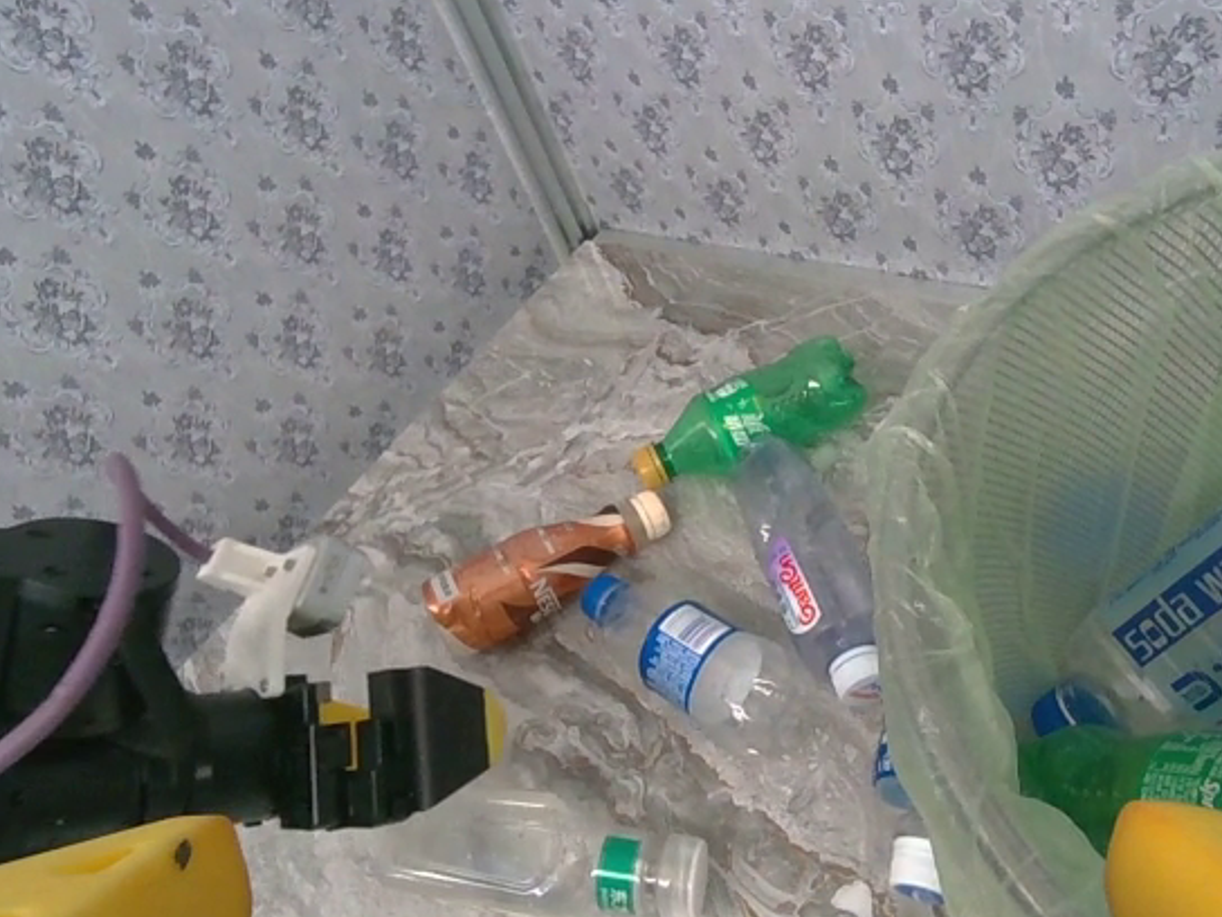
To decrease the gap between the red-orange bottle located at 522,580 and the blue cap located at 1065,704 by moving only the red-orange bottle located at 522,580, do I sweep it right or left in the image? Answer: Right
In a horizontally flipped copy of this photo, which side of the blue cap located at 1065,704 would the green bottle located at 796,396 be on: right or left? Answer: Right
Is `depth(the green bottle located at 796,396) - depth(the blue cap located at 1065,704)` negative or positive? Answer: Positive
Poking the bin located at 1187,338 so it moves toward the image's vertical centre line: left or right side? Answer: Right
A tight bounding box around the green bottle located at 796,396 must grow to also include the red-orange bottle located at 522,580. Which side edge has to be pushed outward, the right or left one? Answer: Left
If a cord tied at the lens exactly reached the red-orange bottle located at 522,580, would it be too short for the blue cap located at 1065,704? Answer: No
